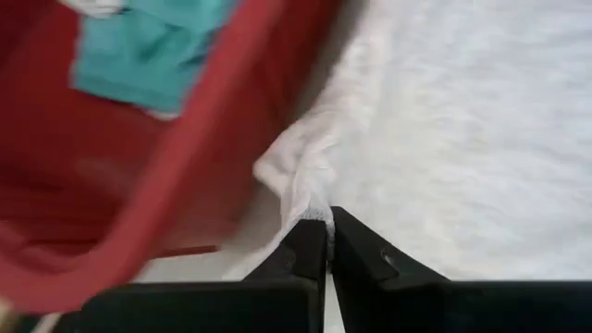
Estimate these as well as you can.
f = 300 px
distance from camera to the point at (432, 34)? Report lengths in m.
I'd say 0.375 meters.
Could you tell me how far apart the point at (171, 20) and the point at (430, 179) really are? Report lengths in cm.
That's roughly 36.5 centimeters.
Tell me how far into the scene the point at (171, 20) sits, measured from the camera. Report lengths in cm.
It's roughly 37.1 centimeters from the lens.
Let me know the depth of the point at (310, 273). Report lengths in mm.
Its depth is about 61 millimeters.
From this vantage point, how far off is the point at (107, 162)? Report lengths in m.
About 0.364 meters from the camera.
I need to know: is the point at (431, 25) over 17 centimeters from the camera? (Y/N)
Y
